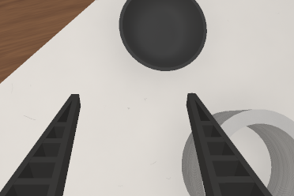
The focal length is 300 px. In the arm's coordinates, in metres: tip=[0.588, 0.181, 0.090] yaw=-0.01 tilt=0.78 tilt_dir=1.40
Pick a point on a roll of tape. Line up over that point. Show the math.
Roll of tape: at (285, 158)
Where the gripper would land if it went straight down: (115, 107)
Offset right in the picture: about 0.145 m
Offset up in the picture: about -0.045 m
Picture right, in the arm's axes = (cos(yaw), sin(yaw)) = (cos(-0.01), sin(-0.01)) = (1.000, -0.010)
Picture up, in the arm's axes = (-sin(yaw), cos(yaw)) = (0.010, 1.000)
Move = offset right * picture right + offset up * picture up = 0.145 * (1.000, -0.010) + (-0.045) * (0.010, 1.000) = (0.145, -0.046) m
Target = tip + move = (0.588, 0.181) + (0.145, -0.046) = (0.733, 0.135) m
Length of the move = sqrt(0.145^2 + (-0.046)^2) = 0.152 m
Lined up already (within 0.02 m)? 0.152 >= 0.02, so no
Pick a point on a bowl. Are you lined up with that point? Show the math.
Bowl: at (163, 27)
Where the gripper would land if it went straight down: (115, 107)
Offset right in the picture: about 0.044 m
Offset up in the picture: about 0.074 m
Picture right, in the arm's axes = (cos(yaw), sin(yaw)) = (cos(-0.01), sin(-0.01)) = (1.000, -0.010)
Picture up, in the arm's axes = (-sin(yaw), cos(yaw)) = (0.010, 1.000)
Move = offset right * picture right + offset up * picture up = 0.044 * (1.000, -0.010) + 0.074 * (0.010, 1.000) = (0.045, 0.074) m
Target = tip + move = (0.588, 0.181) + (0.045, 0.074) = (0.633, 0.255) m
Length of the move = sqrt(0.045^2 + 0.074^2) = 0.087 m
Lined up (within 0.02 m)? 0.087 >= 0.02, so no
